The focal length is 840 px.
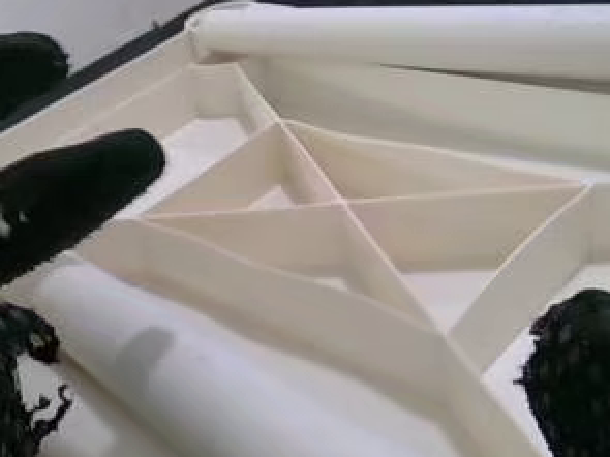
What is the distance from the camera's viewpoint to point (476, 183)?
35.2cm

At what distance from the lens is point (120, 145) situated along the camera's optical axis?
0.206 m

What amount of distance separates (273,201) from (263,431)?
216 mm

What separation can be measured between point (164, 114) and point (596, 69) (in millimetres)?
268

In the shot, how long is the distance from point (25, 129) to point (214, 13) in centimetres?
13.9

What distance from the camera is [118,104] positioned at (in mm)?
514

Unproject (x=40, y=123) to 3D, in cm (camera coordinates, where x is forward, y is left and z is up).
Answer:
(47.4, 15.2, 6.0)

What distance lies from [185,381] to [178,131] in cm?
31.3

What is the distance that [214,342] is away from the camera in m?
0.248

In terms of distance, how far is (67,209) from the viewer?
20.2cm

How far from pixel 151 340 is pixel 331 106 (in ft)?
0.817

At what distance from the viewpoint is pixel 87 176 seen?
0.203 m

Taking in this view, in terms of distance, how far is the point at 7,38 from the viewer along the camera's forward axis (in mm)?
263

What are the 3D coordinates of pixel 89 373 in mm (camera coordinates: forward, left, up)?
(269, 71, -48)

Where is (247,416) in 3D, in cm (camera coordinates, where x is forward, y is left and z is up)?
(21.6, 1.5, -4.9)

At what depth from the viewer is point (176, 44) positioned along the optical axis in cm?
53.4

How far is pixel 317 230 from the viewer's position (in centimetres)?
34.1
